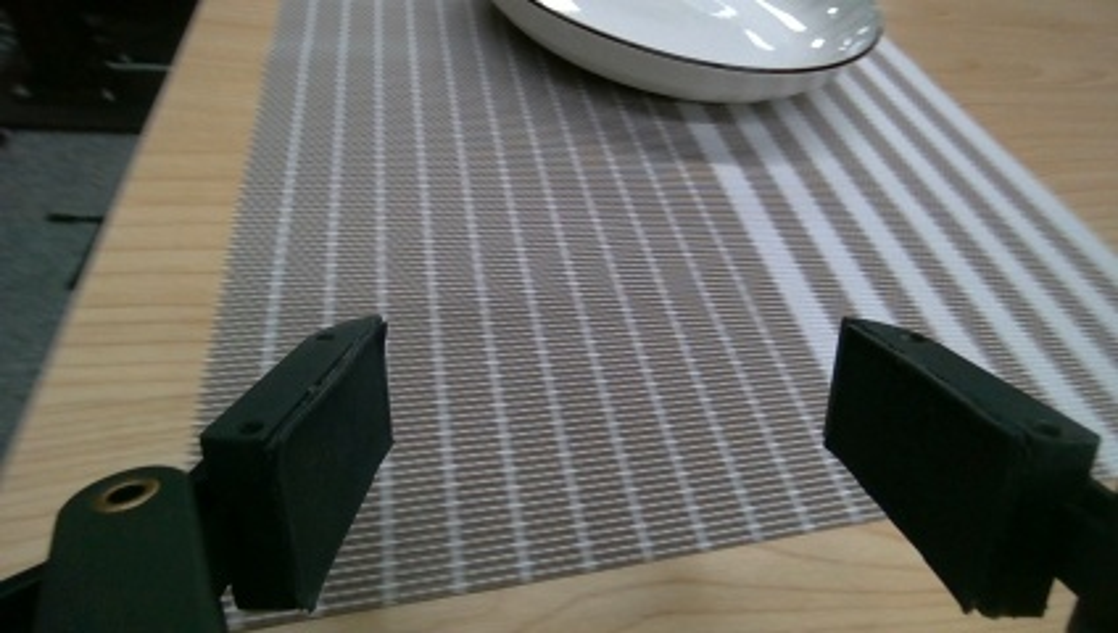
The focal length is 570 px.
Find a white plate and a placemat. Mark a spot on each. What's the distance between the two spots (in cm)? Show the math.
White plate: at (668, 59), depth ≈ 18.5 cm
Placemat: at (615, 246), depth ≈ 17.1 cm
Difference across the image ≈ 6.6 cm
Depth difference = 18.5 - 17.1 = 1.4 cm
Total distance = √(difference across the image² + depth difference²) = √(6.6² + 1.4²) = 6.7 cm
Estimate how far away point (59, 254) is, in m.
0.967
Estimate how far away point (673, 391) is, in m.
0.142
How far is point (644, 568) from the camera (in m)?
0.116
